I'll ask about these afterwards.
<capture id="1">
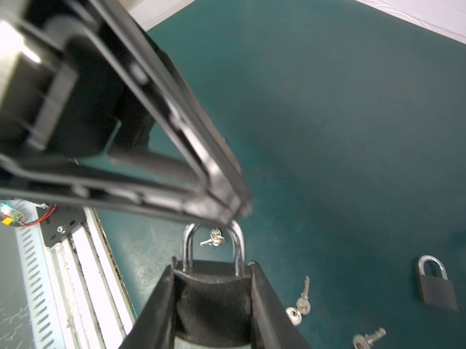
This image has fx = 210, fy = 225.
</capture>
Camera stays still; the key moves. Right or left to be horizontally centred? Left.
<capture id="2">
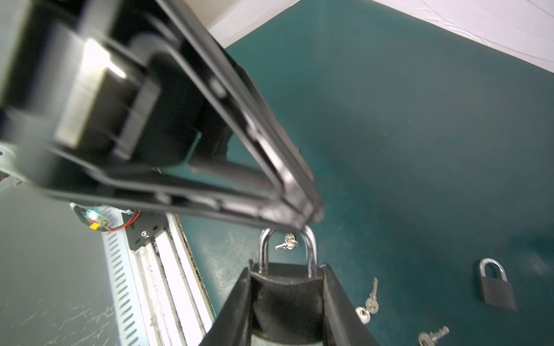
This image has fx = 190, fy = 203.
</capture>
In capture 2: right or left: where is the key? Right.
